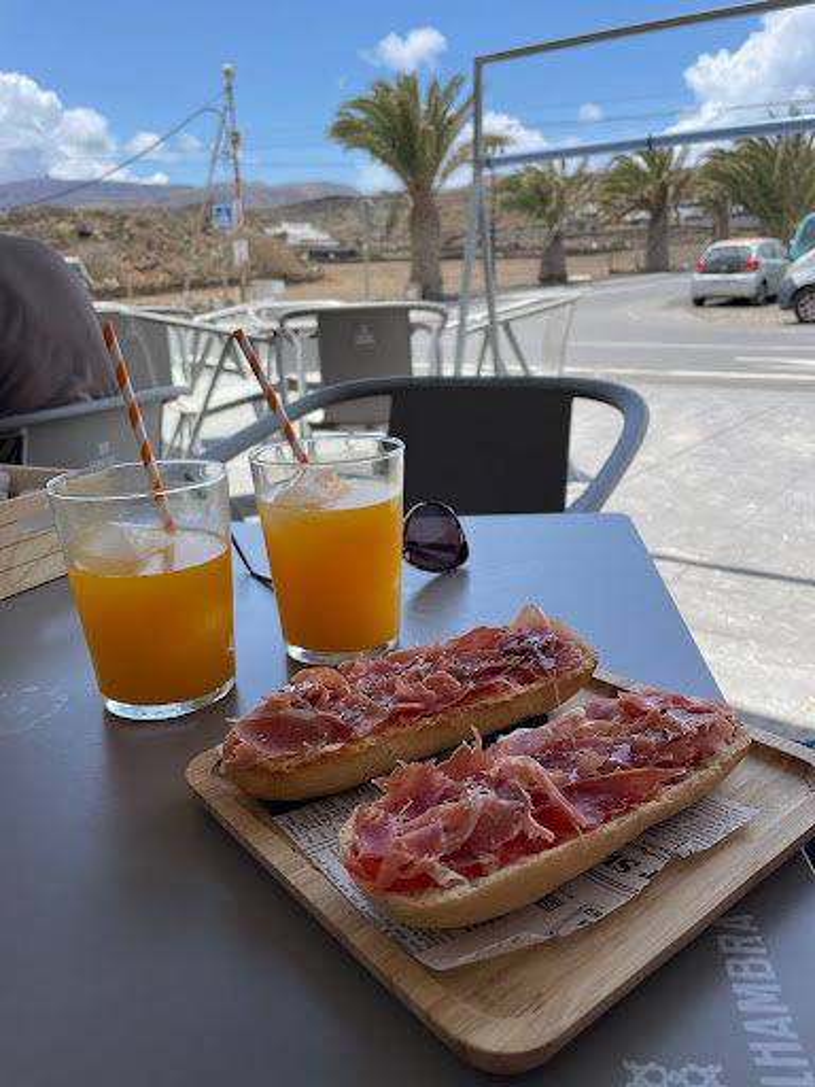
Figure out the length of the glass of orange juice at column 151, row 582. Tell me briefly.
About 12.1 centimeters.
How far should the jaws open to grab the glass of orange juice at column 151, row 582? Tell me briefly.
I'd say 7.5 centimeters.
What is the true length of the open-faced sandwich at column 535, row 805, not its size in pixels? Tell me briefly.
Roughly 15.7 centimeters at its longest.
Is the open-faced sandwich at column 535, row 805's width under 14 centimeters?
yes
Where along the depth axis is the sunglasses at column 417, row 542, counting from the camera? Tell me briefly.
It's about 76.7 centimeters away.
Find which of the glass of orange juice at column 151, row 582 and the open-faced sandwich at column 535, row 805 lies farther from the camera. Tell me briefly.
It's the glass of orange juice.
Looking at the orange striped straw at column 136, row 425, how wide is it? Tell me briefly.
0.5 centimeters, roughly.
